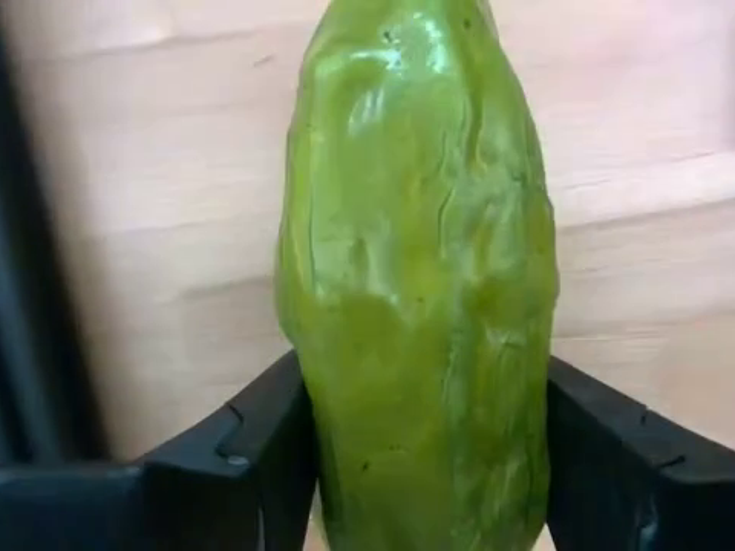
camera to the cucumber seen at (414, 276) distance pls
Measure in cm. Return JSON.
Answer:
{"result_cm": 7.4}
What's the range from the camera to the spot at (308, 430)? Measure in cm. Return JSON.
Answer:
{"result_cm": 7.9}
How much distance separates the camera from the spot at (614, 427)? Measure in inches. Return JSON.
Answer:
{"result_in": 2.6}
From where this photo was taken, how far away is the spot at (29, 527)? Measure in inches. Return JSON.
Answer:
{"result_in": 1.4}
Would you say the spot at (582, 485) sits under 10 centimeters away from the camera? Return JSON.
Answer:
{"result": true}
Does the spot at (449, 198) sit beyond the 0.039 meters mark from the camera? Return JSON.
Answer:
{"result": true}
